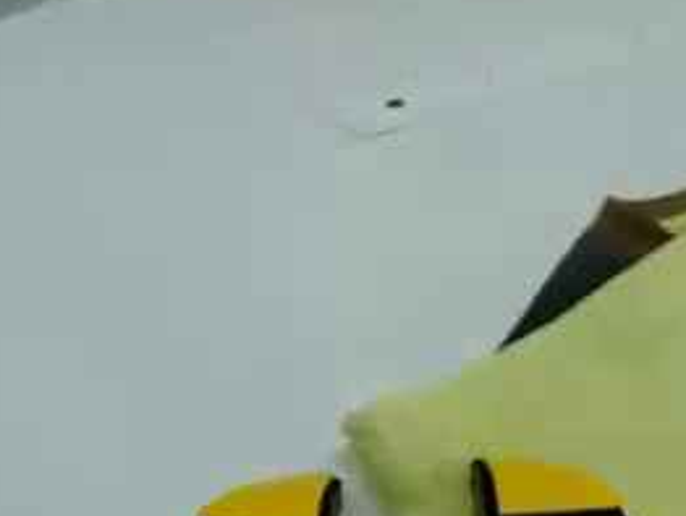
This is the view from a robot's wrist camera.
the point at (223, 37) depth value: 40.4 centimetres
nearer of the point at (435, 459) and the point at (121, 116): The point at (435, 459)
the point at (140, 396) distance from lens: 15.7 centimetres
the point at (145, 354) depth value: 16.9 centimetres
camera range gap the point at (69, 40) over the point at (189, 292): 26.9 centimetres
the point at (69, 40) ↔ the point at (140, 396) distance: 43.9 centimetres
